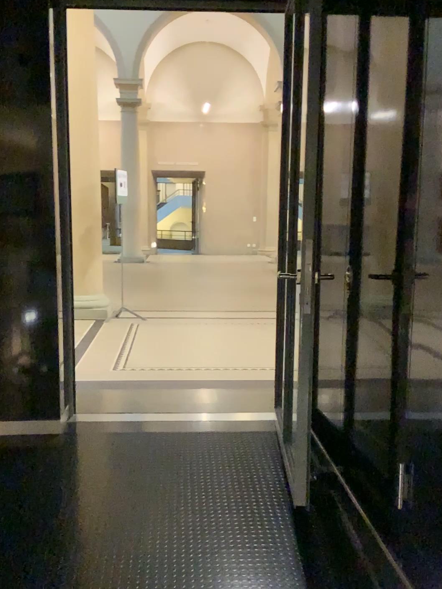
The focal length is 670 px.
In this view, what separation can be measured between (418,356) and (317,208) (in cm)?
88

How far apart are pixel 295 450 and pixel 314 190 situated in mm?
1335

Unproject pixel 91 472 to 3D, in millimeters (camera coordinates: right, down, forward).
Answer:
(-677, 933, 3463)

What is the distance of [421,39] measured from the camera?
2.12m

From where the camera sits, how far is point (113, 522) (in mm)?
2939

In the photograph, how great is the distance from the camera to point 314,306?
2.90 meters

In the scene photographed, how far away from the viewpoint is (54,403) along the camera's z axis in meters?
3.98

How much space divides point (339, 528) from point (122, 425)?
1768 mm

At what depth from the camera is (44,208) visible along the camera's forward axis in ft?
12.6

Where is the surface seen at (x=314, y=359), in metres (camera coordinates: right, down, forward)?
(0.41, 0.29, 2.95)

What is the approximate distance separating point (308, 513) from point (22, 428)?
1826 millimetres

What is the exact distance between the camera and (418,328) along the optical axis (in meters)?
2.24

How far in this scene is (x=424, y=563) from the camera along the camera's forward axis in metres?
2.09

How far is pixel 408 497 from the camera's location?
7.36ft

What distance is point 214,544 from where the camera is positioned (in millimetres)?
2768

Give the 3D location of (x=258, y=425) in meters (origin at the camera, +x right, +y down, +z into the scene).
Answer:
(0.24, 0.84, 4.26)
